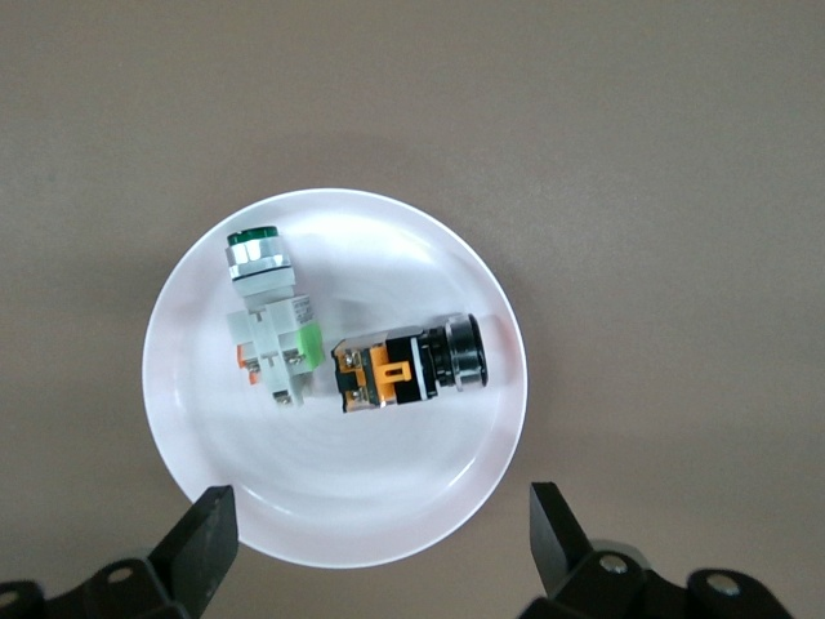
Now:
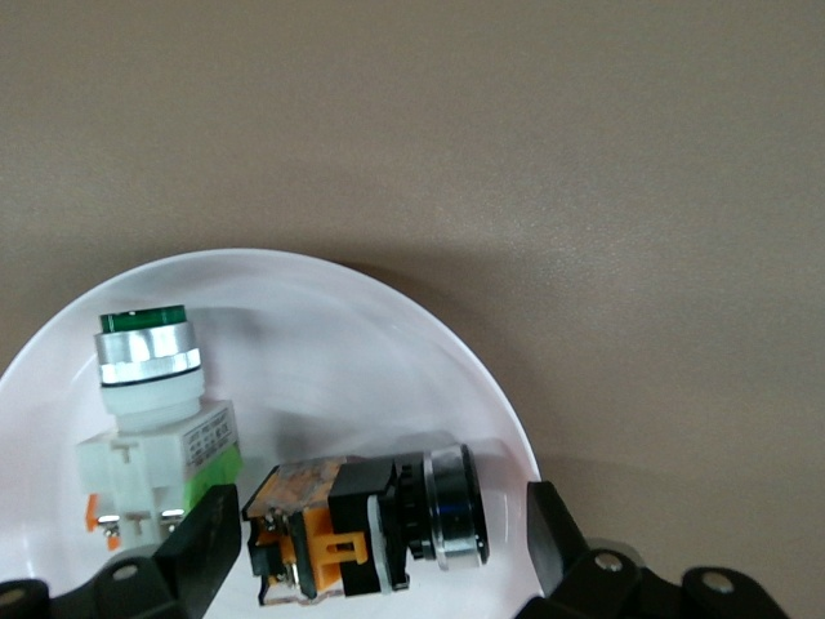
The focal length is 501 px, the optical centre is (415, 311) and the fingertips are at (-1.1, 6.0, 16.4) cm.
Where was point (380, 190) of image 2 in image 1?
[409, 152]
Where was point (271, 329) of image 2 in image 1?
[335, 246]
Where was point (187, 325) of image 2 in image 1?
[280, 238]
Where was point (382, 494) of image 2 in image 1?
[419, 337]
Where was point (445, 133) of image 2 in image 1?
[451, 110]
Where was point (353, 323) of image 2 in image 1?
[392, 239]
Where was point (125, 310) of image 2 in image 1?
[243, 230]
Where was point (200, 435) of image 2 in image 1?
[299, 306]
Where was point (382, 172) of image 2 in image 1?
[410, 139]
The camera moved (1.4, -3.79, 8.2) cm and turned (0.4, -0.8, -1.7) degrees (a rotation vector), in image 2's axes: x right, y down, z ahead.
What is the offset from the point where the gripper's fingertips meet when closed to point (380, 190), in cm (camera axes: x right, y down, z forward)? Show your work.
Same point in image 1: (409, 152)
Lens distortion: small
Without the rotation = (409, 152) rotated by (-0.4, 0.8, 1.7) degrees = (421, 156)
Disparity in x = 421 - 380 = 41 px
Pixels from centre = 421 - 415 = 6 px
Depth = (focal length × move right - pixels from centre × move ahead) / disparity = (501 × 1.4 - 6 × 8.2) / 41 = (701.4 - 49.2) / 41 = 652.2 / 41 = 15.9 cm
Right of the camera = (x - centre x) × depth / focal length = (380 - 415) × 15.9 / 501 = -1.1 cm
Down from the camera = (y - centre y) × depth / focal length = (190 - 311) × 15.9 / 501 = -3.8 cm
Offset = (right, down, depth) - fingertips = (-1.1, -3.8, 15.9) - (-1.1, 6.0, 16.4) = (0.0, -9.8, -0.5) cm
Is that point where the fingertips would close? no
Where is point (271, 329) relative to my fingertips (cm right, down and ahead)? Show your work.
Same point in image 1: (335, 246)
Lens distortion: small
Without the rotation = (335, 246) rotated by (-0.4, 0.8, 1.7) degrees = (344, 247)
Disparity in y = 247 - 329 = -82 px
Pixels from centre = 247 - 311 = -64 px
Depth = (focal length × move down - pixels from centre × move ahead) / disparity = (501 × (-3.79) - (-64) × 8.2) / (-82) = (-1898.79 - (-524.8)) / (-82) = -1373.99 / (-82) = 16.8 cm
Right of the camera = (x - centre x) × depth / focal length = (271 - 415) × 16.8 / 501 = -4.8 cm
Down from the camera = (y - centre y) × depth / focal length = (329 - 311) × 16.8 / 501 = 0.6 cm
Offset = (right, down, depth) - fingertips = (-4.8, 0.6, 16.8) - (-1.1, 6.0, 16.4) = (-3.7, -5.4, 0.4) cm
Is that point where the fingertips would close? no
